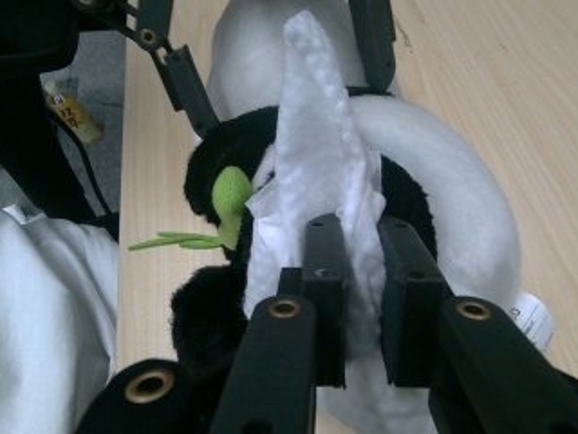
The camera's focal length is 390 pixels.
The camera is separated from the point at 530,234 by 25.2 centimetres.
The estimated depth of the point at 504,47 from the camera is 34.2 centimetres.
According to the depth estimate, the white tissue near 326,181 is 9.7 centimetres from the camera.
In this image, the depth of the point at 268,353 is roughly 5.8 centimetres.
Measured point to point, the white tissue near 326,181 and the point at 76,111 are 125.7 centimetres apart.
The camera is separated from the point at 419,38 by 35.9 centimetres.
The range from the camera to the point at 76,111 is 115.6 centimetres.
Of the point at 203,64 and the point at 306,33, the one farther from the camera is the point at 203,64.
